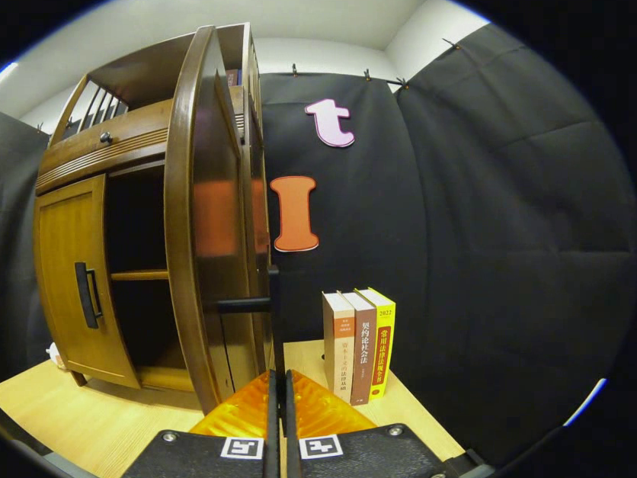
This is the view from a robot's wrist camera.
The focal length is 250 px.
nearer item, the surface at (146,150) vs the surface at (429,268): The surface at (146,150)
the surface at (94,293) z-depth: 31.0 centimeters
Euclidean the surface at (248,163)–the surface at (94,293): 41.0 centimeters
d(the surface at (340,168), the surface at (77,242)): 91.1 centimeters
the surface at (340,168) z-depth: 94.6 centimeters
depth to the surface at (307,299): 91.0 centimeters
camera range to the surface at (248,163): 36.5 centimeters
depth reading for the surface at (77,242): 30.8 centimeters
